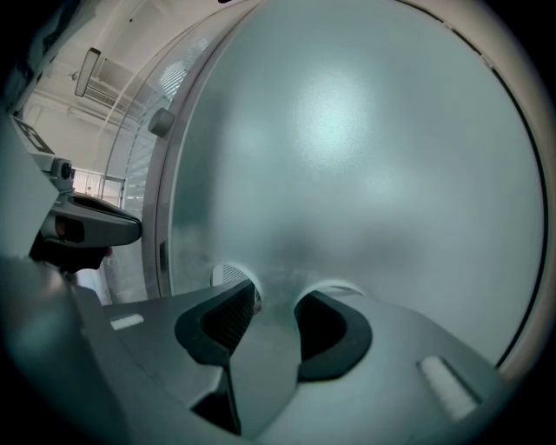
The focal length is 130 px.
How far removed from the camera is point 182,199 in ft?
0.36

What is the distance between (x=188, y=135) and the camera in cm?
10.5

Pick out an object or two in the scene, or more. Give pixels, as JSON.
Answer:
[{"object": "frosted panel", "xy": [364, 157]}, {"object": "strip", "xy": [160, 200]}]

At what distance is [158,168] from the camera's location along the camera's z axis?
10.8cm

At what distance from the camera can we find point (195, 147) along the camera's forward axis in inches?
4.26

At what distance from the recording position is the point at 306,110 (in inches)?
4.12
